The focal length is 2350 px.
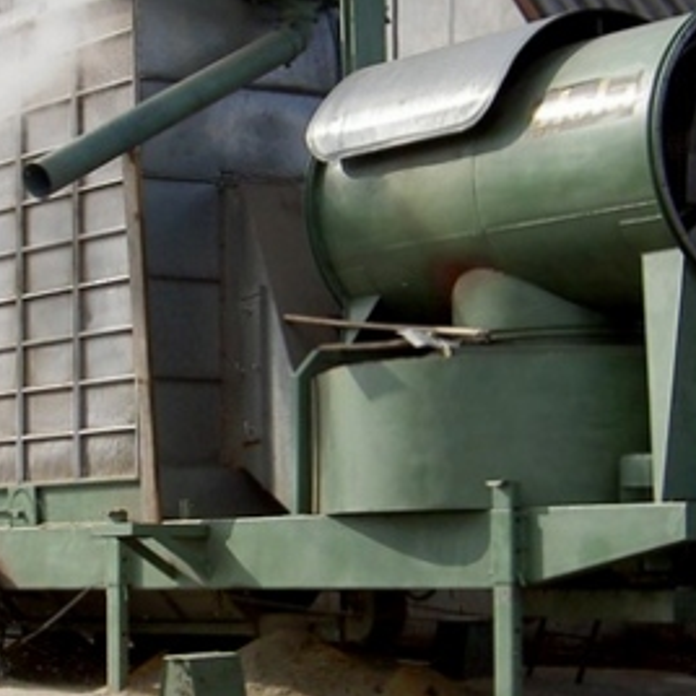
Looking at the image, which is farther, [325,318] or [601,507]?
[325,318]

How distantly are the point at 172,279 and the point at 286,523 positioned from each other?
192 centimetres

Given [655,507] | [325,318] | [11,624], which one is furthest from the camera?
[11,624]

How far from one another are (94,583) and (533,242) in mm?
3730

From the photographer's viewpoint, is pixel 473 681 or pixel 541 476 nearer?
pixel 541 476

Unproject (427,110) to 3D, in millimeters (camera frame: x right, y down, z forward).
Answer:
(360, -1080, 10689)

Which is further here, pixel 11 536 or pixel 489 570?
pixel 11 536

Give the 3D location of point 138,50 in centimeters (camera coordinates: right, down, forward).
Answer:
(-114, -163, 1280)

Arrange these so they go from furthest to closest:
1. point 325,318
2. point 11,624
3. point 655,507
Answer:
point 11,624 > point 325,318 > point 655,507

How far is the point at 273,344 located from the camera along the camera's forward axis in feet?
40.6

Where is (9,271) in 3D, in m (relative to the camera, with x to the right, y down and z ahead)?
(-2.00, -0.45, 13.82)

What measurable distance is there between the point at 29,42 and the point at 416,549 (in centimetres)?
461

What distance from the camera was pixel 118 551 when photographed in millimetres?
12458

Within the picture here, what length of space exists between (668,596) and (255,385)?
3252mm

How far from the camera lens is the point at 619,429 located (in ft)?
33.8

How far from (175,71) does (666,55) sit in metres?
3.85

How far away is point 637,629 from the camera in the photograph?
16679mm

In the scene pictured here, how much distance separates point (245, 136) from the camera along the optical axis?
1310cm

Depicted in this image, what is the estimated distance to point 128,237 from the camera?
1269cm

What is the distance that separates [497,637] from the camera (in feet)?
33.1

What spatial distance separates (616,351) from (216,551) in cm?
270

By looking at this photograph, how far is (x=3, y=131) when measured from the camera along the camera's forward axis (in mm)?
13921

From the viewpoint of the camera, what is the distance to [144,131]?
1208 cm
